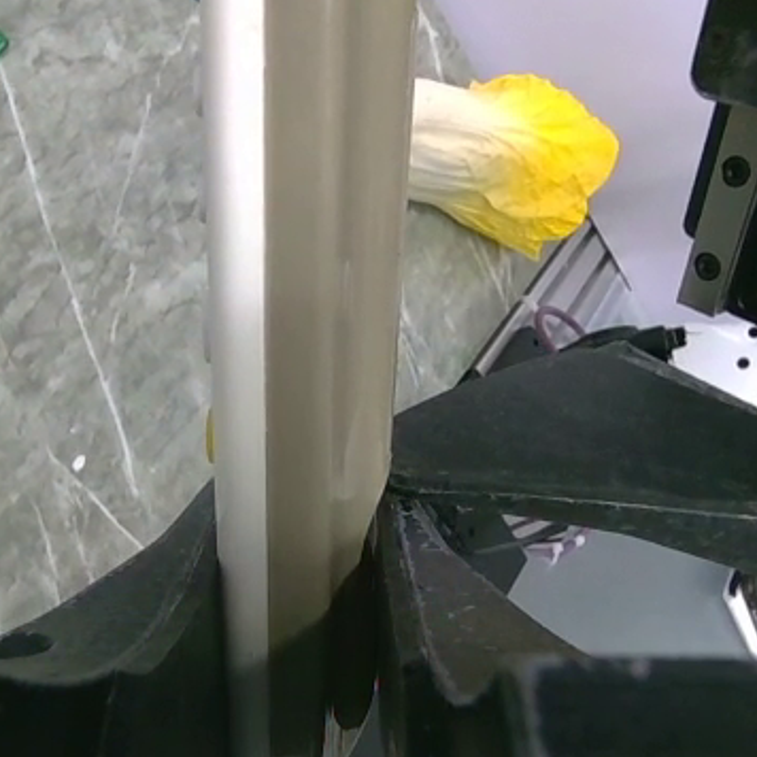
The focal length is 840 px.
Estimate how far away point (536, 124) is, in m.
0.577
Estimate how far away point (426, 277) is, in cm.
60.0
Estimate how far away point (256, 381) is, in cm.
9.0
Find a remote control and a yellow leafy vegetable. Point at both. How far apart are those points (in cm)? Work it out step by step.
Remote control: at (303, 305), depth: about 8.6 cm
Yellow leafy vegetable: at (511, 154), depth: about 56.7 cm
Offset across the image: about 19.2 cm
Depth offset = 56.7 - 8.6 = 48.1 cm
Distance = sqrt(offset across the image^2 + depth offset^2) = sqrt(19.2^2 + 48.1^2) = 51.8 cm
